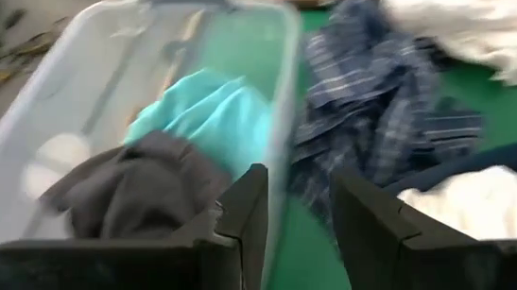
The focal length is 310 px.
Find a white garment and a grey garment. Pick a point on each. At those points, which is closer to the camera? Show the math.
White garment: at (486, 11), depth ≈ 51.8 cm
Grey garment: at (139, 190), depth ≈ 30.8 cm
Comparison: 30.8 < 51.8
Answer: grey garment
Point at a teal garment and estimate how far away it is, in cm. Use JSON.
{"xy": [213, 110], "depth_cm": 42.2}
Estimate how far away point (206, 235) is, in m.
0.06
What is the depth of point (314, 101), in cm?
45.7
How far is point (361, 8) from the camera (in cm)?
56.4
